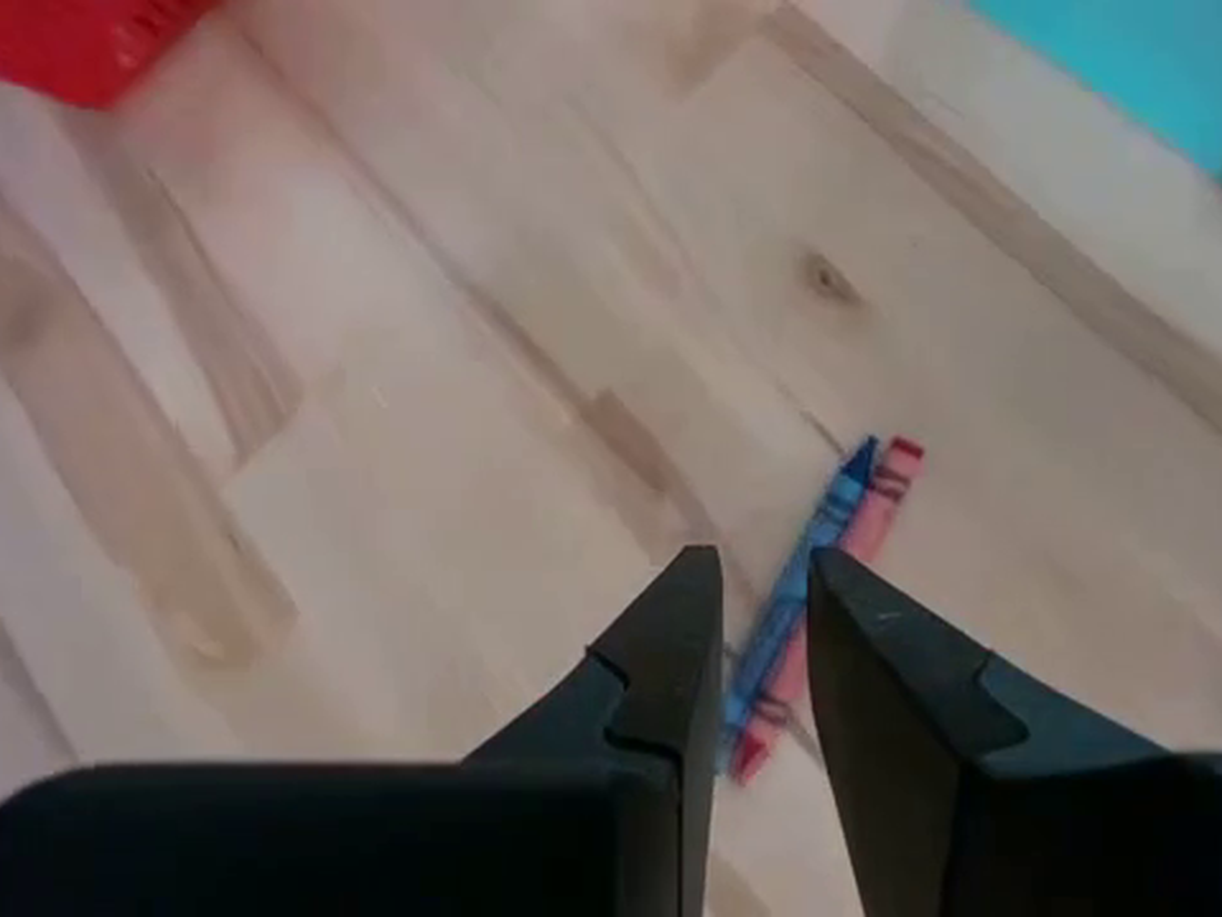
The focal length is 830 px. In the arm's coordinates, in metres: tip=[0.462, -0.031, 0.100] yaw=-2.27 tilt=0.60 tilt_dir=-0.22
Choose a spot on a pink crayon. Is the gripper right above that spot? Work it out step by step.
Pink crayon: at (899, 467)
Spot straight below the gripper: (862, 596)
Offset right in the image ≈ 0.009 m
Offset up in the image ≈ 0.031 m
Image right, in the arm's axes = (cos(yaw), sin(yaw)) = (cos(-2.27), sin(-2.27)) = (-0.644, -0.765)
Image up, in the arm's axes = (-sin(yaw), cos(yaw)) = (0.765, -0.644)
Move = offset right × image right + offset up × image up = 0.009 × (-0.644, -0.765) + 0.031 × (0.765, -0.644) = (0.018, -0.027) m
New position = tip + move = (0.462, -0.031) + (0.018, -0.027) = (0.480, -0.058) m
Length of the move = √(0.018² + (-0.027)²) = 0.032 m
Lined up (within 0.02 m)? 0.032 ≥ 0.02, so no
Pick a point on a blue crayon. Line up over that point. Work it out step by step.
Blue crayon: at (843, 495)
Spot straight below the gripper: (862, 596)
Offset right in the image ≈ -0.004 m
Offset up in the image ≈ 0.024 m
Image right, in the arm's axes = (cos(yaw), sin(yaw)) = (cos(-2.27), sin(-2.27)) = (-0.644, -0.765)
Image up, in the arm's axes = (-sin(yaw), cos(yaw)) = (0.765, -0.644)
Move = offset right × image right + offset up × image up = -0.004 × (-0.644, -0.765) + 0.024 × (0.765, -0.644) = (0.021, -0.012) m
New position = tip + move = (0.462, -0.031) + (0.021, -0.012) = (0.483, -0.043) m
Length of the move = √(0.021² + (-0.012)²) = 0.024 m
Lined up already (within 0.02 m)? 0.024 ≥ 0.02, so no
